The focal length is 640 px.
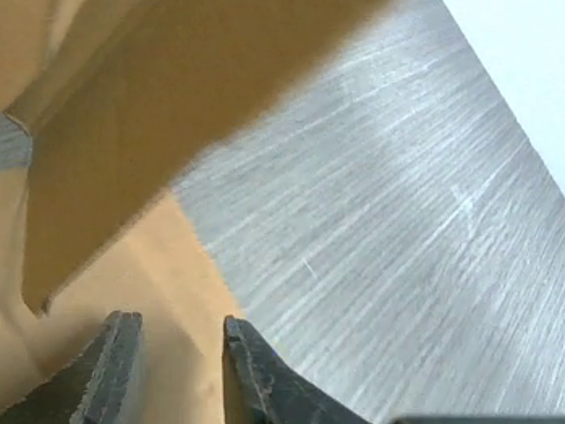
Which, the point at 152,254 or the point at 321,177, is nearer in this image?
the point at 152,254

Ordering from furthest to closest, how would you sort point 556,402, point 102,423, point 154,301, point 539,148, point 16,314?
point 539,148 > point 556,402 > point 154,301 > point 16,314 > point 102,423

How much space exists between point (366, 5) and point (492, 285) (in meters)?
0.244

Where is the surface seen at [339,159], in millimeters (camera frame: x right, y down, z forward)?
(22, -21, 261)

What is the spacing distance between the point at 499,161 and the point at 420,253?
126 millimetres

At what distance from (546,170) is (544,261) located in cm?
8.2

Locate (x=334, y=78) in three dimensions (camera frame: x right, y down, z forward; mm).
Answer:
(21, -57, 285)

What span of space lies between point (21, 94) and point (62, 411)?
74 mm

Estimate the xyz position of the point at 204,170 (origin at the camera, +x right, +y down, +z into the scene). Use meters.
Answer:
(-0.025, -0.013, 0.204)

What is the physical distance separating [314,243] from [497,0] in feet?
0.984

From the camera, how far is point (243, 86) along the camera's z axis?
0.096 meters

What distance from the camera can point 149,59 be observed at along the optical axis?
0.107 m

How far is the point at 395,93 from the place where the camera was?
320mm

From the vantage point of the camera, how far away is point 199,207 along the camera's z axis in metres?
0.195

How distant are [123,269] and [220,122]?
0.253 ft

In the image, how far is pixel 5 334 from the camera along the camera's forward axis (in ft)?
0.425

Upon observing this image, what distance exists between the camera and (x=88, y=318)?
0.481 ft

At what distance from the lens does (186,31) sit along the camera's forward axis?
104mm

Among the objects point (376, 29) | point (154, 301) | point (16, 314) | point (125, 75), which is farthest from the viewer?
point (376, 29)

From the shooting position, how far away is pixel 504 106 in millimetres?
415

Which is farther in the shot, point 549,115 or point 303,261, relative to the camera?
point 549,115

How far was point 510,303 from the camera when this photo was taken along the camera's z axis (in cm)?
31.0

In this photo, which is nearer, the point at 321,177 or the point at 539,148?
the point at 321,177
